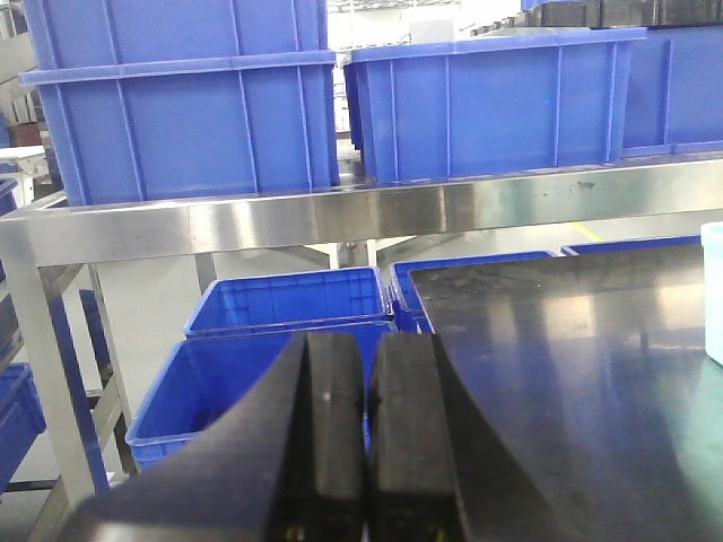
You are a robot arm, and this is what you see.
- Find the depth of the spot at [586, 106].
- 685 millimeters from the camera.
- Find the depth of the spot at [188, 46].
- 627 millimeters from the camera.
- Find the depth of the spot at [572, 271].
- 616 millimeters from the camera.
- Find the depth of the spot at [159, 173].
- 666 millimeters from the camera.
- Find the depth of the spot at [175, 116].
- 648 millimeters from the camera.
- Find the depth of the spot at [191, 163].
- 665 millimeters from the camera.
